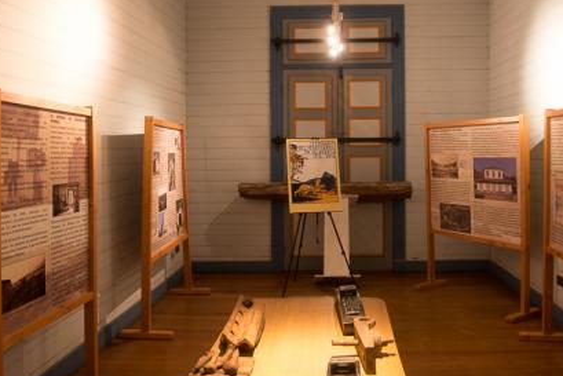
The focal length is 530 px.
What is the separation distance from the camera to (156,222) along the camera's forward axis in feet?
14.5

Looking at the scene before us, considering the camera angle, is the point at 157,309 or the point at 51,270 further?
the point at 157,309

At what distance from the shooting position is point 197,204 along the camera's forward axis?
6.36 m

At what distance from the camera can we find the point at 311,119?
6199 mm

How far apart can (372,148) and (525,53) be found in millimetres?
1996

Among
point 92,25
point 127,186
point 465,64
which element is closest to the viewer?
point 92,25

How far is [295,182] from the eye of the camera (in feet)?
17.2

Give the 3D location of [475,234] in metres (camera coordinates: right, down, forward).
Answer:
(1.84, 0.44, 4.94)

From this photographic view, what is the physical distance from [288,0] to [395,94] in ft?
5.49

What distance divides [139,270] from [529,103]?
3918 millimetres

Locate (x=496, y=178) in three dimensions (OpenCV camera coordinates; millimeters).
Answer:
(1948, -91, 4672)

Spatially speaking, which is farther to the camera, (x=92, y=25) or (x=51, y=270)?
(x=92, y=25)

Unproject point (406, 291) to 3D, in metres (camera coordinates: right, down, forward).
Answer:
(1.28, 1.04, 5.41)

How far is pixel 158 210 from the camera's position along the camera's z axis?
176 inches

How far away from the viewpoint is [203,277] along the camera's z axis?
6243 millimetres

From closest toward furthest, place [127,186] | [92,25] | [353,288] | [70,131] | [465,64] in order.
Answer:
[353,288], [70,131], [92,25], [127,186], [465,64]

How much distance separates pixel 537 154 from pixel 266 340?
3.55m

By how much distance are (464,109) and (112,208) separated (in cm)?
403

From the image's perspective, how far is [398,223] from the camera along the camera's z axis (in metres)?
6.16

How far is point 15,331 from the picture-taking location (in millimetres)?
2595

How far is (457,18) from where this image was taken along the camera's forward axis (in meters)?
5.93

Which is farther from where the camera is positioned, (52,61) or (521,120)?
(521,120)

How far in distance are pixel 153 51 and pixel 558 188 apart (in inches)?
151
